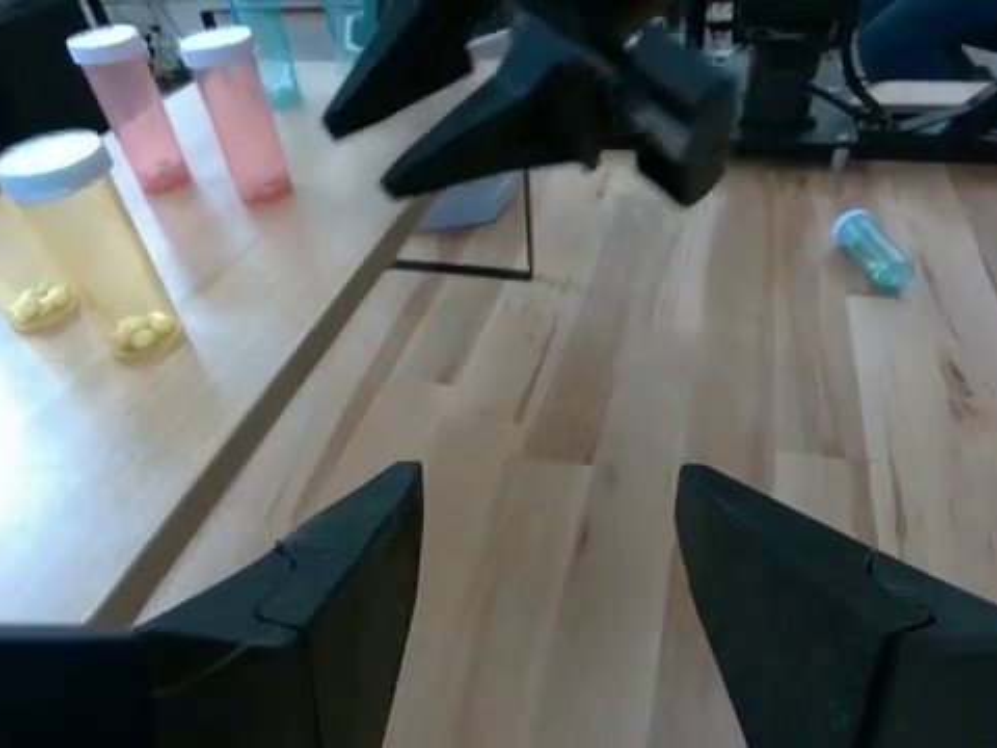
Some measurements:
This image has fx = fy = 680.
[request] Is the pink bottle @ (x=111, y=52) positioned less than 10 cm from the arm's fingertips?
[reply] no
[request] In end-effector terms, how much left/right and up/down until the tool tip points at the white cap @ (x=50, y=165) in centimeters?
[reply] 12.2 cm to the left and 4.9 cm up.
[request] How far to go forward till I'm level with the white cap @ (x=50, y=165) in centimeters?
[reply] 7.7 cm forward.
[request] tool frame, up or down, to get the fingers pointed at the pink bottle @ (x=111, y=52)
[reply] Up.
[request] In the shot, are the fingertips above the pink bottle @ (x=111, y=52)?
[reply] No.
